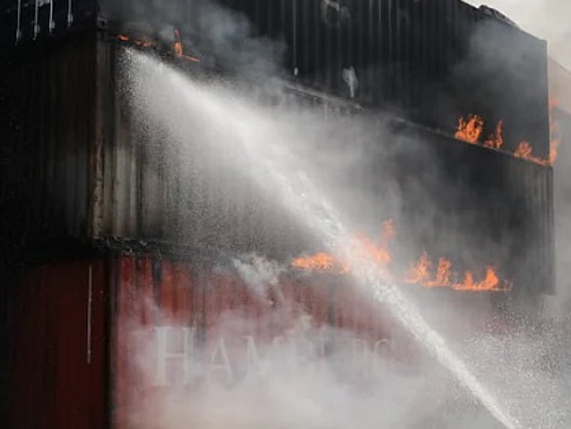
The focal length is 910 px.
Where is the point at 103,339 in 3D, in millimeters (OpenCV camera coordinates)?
(-2041, 1422, 10578)

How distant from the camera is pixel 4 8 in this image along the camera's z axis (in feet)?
40.3

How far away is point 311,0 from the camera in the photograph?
13.7m

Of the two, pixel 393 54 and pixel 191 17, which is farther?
pixel 393 54

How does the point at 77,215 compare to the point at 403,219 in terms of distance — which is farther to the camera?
the point at 403,219

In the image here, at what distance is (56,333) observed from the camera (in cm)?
1114

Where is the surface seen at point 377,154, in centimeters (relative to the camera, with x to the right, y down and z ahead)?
(143, -93, 1411)

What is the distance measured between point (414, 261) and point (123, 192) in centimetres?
521

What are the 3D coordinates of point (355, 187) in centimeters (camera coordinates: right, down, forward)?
(106, -41, 1368)

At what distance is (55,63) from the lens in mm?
11590

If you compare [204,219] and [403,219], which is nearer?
[204,219]

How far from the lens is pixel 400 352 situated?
1353cm

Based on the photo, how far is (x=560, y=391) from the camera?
15382 mm

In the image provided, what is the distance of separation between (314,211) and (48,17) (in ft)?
14.2

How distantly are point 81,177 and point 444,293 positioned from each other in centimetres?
641

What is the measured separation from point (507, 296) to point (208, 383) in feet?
22.0

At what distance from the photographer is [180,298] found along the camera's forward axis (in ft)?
36.5

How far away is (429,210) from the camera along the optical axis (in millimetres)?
14699

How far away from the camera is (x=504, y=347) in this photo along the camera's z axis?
51.0ft

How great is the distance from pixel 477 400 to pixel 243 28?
22.3ft

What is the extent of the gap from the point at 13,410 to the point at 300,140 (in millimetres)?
5163
